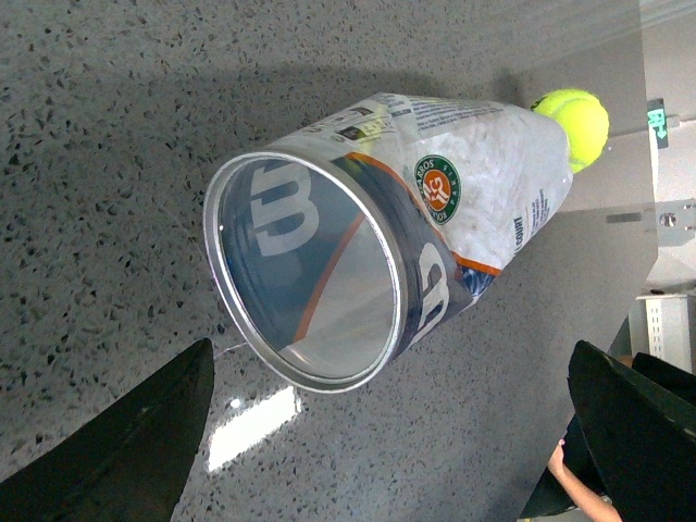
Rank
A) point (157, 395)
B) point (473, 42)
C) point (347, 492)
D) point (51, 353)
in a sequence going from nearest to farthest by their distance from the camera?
point (157, 395) < point (51, 353) < point (347, 492) < point (473, 42)

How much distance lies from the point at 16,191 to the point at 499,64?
1.163 feet

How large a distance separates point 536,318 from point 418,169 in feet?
0.970

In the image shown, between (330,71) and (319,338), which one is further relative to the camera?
(330,71)

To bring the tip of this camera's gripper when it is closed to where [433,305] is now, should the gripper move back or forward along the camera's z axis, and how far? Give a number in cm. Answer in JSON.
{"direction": "forward", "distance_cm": 3.5}

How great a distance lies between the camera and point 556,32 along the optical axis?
479 millimetres

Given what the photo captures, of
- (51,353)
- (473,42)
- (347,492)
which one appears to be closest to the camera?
(51,353)

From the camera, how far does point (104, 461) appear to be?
0.063m

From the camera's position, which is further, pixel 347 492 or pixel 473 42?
pixel 473 42

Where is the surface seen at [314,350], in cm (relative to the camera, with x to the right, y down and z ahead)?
(-1.2, 3.0, 15.4)

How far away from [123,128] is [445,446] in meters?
0.239

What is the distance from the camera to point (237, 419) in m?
0.158

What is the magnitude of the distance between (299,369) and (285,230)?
0.163 ft

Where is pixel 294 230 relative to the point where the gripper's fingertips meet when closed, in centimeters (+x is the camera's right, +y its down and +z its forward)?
(-2.8, -3.5, 5.3)

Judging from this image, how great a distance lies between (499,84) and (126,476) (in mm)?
375

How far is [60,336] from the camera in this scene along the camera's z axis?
11.7 cm

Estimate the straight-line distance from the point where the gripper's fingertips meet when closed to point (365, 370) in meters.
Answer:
0.033

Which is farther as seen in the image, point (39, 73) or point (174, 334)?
point (174, 334)

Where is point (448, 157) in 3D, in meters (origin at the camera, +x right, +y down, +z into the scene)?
(0.037, -0.040, 0.157)

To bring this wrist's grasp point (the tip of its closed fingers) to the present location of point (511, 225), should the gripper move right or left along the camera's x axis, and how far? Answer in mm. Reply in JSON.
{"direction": "right", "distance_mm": 63}

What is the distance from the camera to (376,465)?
8.46 inches

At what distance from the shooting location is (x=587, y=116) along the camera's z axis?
320mm

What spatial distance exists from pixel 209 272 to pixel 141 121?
0.053 meters

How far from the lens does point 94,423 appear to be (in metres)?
0.071

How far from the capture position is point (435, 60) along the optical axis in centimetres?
27.6

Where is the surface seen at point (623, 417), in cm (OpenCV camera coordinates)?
(5.3, 2.9, 8.3)

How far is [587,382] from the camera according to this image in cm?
9.3
